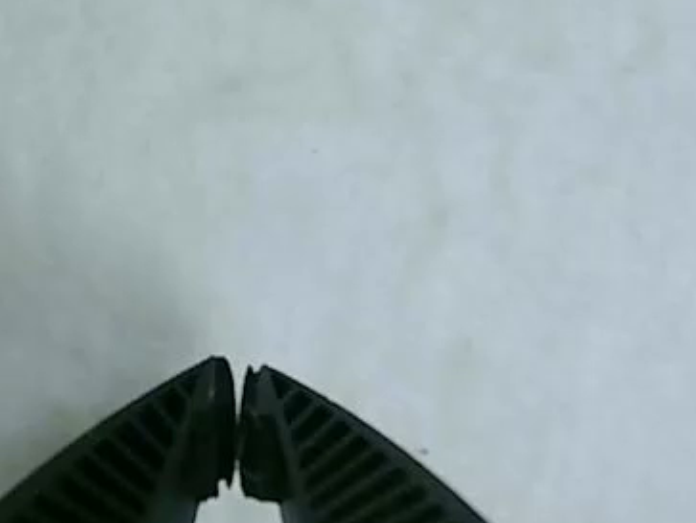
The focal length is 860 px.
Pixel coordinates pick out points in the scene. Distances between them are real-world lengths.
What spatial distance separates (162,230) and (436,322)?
5.5cm

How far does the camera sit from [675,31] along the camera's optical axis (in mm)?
178

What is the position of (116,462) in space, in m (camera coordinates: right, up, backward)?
(-0.029, -0.026, -0.108)

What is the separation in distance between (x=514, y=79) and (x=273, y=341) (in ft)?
0.222

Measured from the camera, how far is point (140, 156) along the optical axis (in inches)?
5.78

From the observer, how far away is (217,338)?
152 millimetres

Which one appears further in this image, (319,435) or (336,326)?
(336,326)

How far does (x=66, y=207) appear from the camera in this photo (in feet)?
0.470

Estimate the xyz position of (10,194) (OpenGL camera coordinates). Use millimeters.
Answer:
(-56, 11, -140)

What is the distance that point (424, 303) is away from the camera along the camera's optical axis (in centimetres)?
16.5

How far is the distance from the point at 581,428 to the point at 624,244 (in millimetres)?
38

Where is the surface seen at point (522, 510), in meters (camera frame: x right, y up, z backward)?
(0.035, -0.050, -0.174)

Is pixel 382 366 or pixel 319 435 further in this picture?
pixel 382 366

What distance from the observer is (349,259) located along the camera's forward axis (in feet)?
0.523

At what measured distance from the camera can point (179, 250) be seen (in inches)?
5.88

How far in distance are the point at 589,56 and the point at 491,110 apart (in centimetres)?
2.3

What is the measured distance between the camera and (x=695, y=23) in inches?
7.06

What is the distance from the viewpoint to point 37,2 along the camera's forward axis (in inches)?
5.54

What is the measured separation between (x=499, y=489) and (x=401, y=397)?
29 millimetres

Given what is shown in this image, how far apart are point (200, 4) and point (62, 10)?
23 mm

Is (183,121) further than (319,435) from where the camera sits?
Yes
